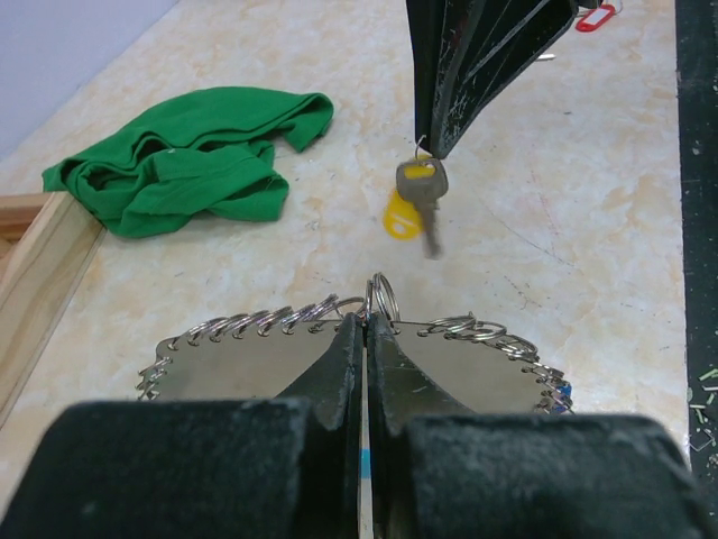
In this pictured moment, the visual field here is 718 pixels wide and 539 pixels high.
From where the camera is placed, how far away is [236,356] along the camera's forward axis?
0.170m

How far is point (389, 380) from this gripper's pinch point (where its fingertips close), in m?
0.059

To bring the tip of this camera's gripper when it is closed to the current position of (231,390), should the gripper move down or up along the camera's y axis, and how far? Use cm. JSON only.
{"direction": "down", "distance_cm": 3.3}

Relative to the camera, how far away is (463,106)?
186 mm

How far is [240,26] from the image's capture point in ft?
2.024

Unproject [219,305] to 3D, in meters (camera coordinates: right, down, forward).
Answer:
(-0.111, 0.027, 0.334)

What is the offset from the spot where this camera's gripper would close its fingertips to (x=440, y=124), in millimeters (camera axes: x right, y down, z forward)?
(31, -81, 37)

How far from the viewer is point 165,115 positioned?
0.442 m

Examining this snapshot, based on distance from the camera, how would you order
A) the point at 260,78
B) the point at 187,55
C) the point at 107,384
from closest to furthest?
the point at 107,384 → the point at 260,78 → the point at 187,55

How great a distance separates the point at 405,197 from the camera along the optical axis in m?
0.213

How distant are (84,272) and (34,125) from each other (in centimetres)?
30.8

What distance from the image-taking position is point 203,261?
36.4 centimetres

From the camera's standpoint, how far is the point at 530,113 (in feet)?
1.300

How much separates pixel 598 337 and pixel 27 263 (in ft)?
1.337

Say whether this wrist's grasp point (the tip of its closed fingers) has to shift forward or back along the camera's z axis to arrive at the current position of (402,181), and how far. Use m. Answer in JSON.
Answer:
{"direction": "forward", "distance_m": 0.060}

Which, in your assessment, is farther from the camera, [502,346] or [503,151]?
[503,151]

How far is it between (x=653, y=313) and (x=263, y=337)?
242mm

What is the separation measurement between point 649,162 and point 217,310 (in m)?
0.353

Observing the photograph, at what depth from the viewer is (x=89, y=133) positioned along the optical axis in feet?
1.715

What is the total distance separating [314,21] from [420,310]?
0.467 meters

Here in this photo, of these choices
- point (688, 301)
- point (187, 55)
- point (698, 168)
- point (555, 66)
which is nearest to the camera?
point (688, 301)

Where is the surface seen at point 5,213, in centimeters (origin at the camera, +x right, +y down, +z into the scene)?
(-31.4, -4.9, 37.8)

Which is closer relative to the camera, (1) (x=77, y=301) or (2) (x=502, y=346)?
(2) (x=502, y=346)

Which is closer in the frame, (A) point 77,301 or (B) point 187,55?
(A) point 77,301

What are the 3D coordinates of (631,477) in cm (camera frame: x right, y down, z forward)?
(1.9, 1.5, 3.0)

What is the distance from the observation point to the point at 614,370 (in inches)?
9.99

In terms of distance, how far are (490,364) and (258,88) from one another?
414 millimetres
